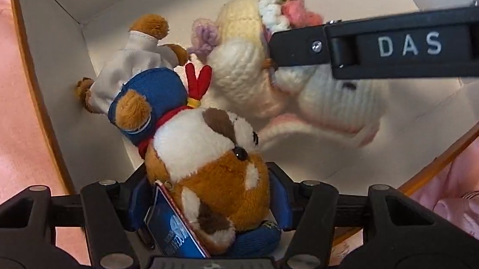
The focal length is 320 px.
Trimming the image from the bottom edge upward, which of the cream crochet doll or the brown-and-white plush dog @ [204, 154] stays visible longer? the cream crochet doll
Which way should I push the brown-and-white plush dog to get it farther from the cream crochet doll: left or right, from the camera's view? left
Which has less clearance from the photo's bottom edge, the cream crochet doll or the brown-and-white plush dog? the brown-and-white plush dog
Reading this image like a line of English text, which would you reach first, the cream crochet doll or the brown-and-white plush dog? the brown-and-white plush dog
